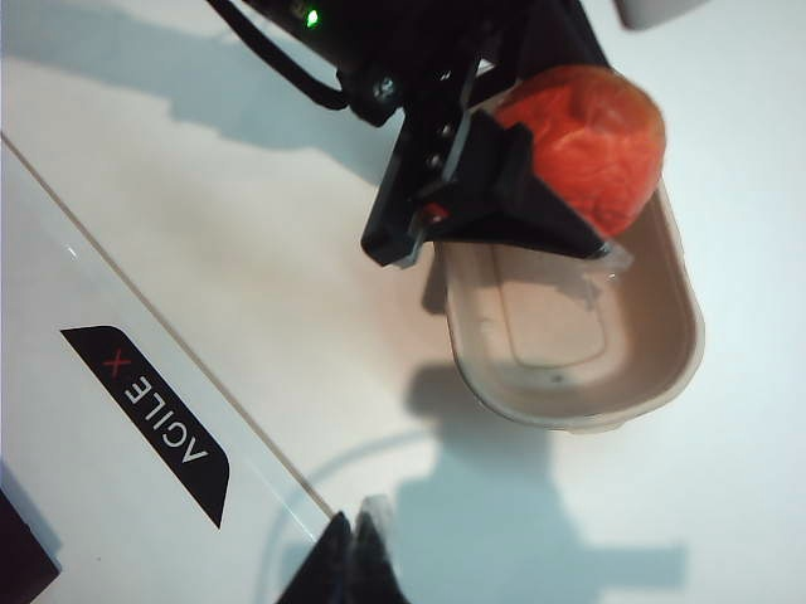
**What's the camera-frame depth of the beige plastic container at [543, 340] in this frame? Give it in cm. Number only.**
31.2

